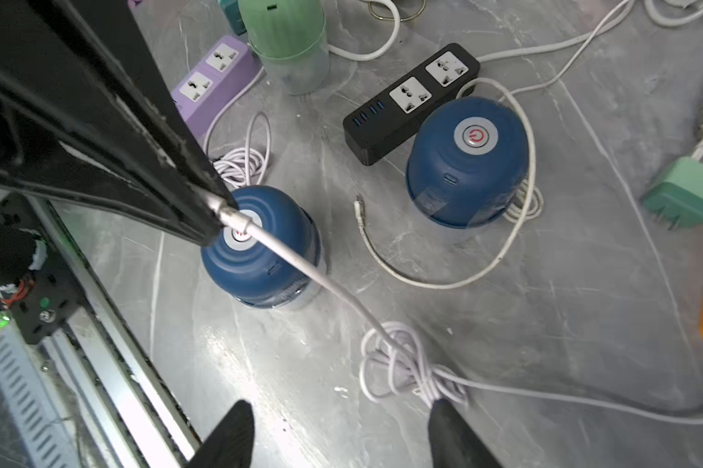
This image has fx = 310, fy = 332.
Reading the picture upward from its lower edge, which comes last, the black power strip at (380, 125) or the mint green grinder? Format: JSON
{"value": "the mint green grinder"}
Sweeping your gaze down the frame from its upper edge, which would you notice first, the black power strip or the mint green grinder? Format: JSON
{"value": "the mint green grinder"}
